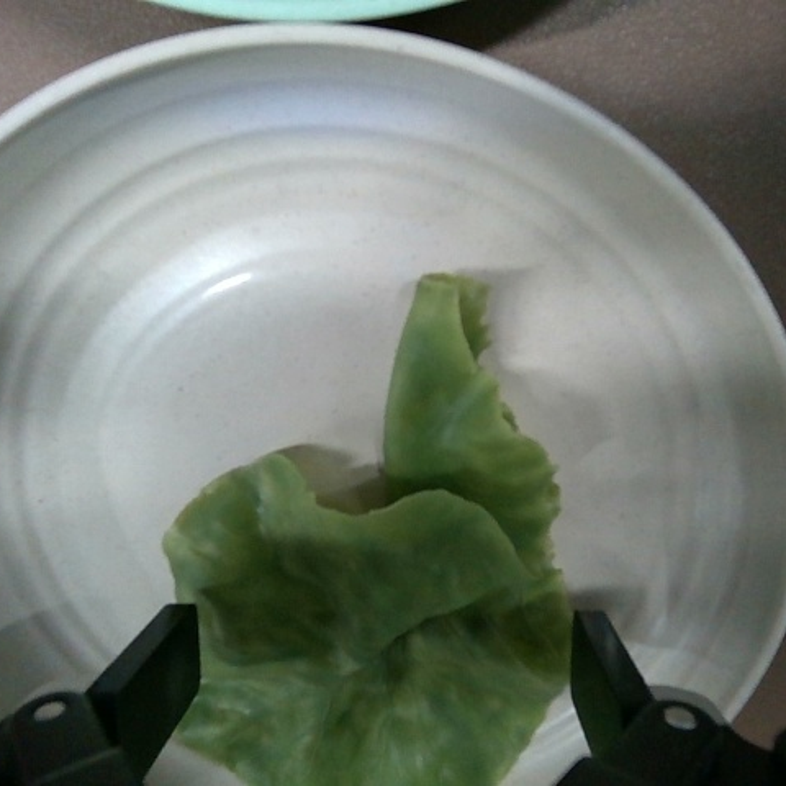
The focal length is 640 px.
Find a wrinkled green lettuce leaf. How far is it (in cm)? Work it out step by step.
Position in the image: (385, 645)
Opposite edges: (168, 554), (548, 524)
Apparent size = sqrt((548 - 168)**2 + (554 - 524)**2) = 381 px
Actual size ~ 8.7 cm
Depth = focal length * actual size / apparent size = 640 * 8.7 / 381 = 14.6 cm
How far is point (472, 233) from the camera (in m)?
0.126
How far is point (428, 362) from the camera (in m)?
0.129
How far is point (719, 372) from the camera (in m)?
0.124
